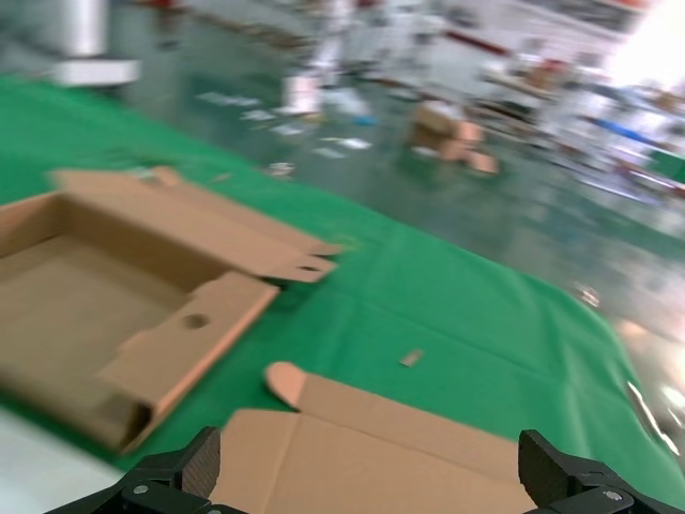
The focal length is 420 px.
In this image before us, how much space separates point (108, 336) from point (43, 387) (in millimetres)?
67

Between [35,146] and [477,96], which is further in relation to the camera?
[477,96]

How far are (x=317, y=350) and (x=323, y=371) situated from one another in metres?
0.03

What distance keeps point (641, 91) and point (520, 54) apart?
4.563 ft

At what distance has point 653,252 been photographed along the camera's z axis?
11.648 ft

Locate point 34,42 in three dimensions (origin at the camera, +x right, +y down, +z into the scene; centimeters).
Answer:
(-196.2, -137.7, 262.5)

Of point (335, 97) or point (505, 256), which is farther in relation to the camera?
point (335, 97)

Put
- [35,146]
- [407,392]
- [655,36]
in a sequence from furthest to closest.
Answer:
[655,36], [35,146], [407,392]

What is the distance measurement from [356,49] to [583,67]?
285.5cm

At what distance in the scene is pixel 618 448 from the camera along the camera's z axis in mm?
436

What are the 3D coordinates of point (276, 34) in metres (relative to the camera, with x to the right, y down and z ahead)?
(-0.924, -3.053, 5.650)

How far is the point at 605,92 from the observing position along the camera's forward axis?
4.71 metres

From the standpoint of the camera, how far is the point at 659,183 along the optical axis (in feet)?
15.10

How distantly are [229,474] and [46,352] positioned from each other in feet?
0.60

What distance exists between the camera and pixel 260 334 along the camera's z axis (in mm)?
421

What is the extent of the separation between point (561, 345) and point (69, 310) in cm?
57.6

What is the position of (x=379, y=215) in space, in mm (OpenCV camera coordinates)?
(62, -78, 748)

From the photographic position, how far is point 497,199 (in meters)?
3.56

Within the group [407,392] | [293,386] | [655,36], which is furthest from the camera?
[655,36]

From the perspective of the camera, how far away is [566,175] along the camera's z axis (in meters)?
4.81

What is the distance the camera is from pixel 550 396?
0.47 meters

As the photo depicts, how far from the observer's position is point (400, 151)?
12.923 feet

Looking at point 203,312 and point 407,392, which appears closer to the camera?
point 203,312
